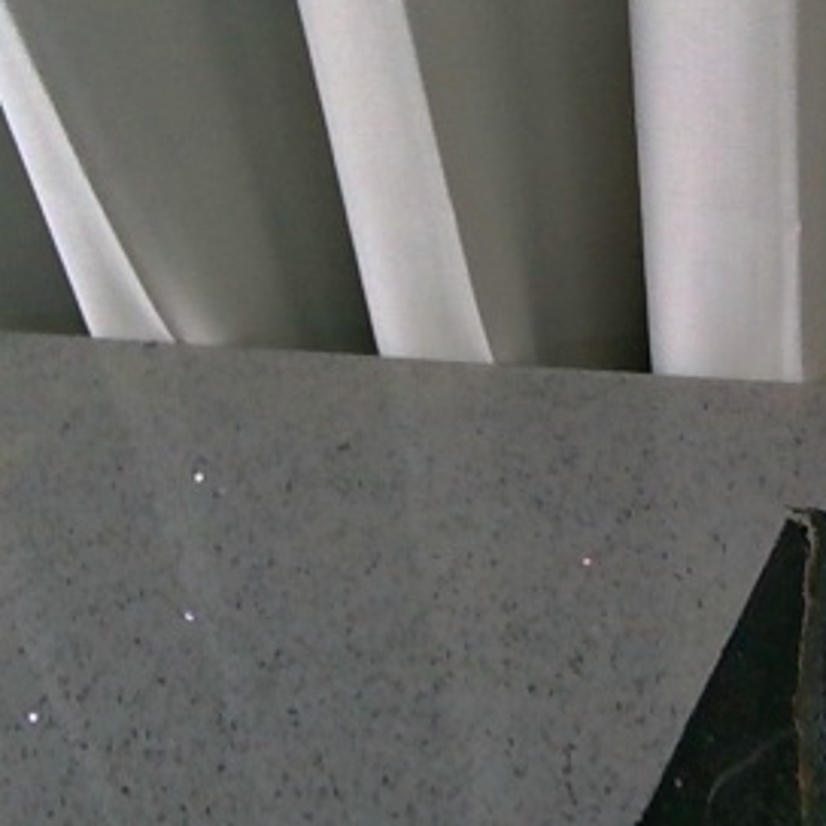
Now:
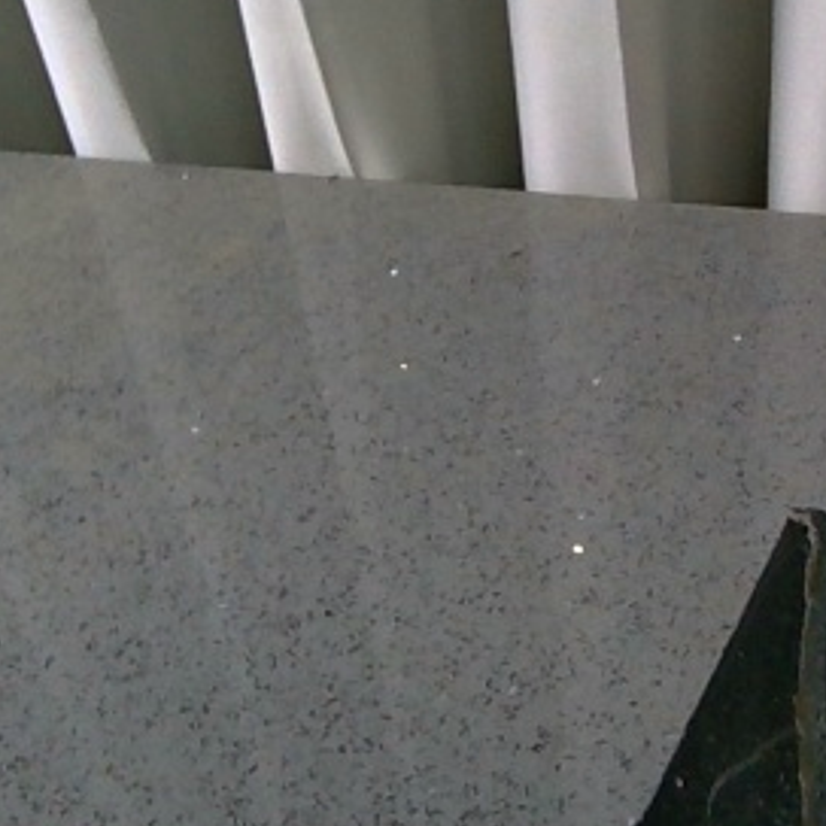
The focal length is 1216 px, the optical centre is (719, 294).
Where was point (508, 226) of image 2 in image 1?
[348, 391]
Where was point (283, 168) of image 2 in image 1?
[97, 334]
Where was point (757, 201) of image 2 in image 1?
[639, 352]
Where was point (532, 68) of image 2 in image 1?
[362, 225]
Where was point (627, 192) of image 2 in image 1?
[481, 356]
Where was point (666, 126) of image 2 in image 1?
[523, 281]
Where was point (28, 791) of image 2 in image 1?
out of view
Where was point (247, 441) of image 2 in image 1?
out of view
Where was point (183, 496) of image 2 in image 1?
out of view
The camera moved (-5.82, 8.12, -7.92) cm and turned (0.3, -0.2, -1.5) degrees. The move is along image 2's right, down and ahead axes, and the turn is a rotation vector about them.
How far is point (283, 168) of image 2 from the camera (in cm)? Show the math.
Match in image 1: (97, 334)
Lens distortion: small
Corrected for the turn = (97, 334) rotated by (-0.3, 0.2, 1.5) degrees = (101, 324)
Disparity in x = 101 - 283 = -182 px
Pixels from centre = 101 - 719 = -618 px
Depth = (focal length * move right - pixels from centre * move ahead) / disparity = (1216 * (-5.82) - (-618) * (-7.92)) / (-182) = (-7077.12 - 4894.56) / (-182) = -11971.68 / (-182) = 65.8 cm
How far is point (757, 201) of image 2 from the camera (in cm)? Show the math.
Match in image 1: (639, 352)
Lens distortion: small
Corrected for the turn = (639, 352) rotated by (-0.3, 0.2, 1.5) degrees = (642, 356)
Disparity in y = 356 - 201 = 155 px
Pixels from centre = 356 - 294 = 62 px
Depth = (focal length * move down - pixels from centre * move ahead) / disparity = (1216 * 8.12 - 62 * (-7.92)) / 155 = (9873.92 - (-491.04)) / 155 = 10364.96 / 155 = 66.9 cm
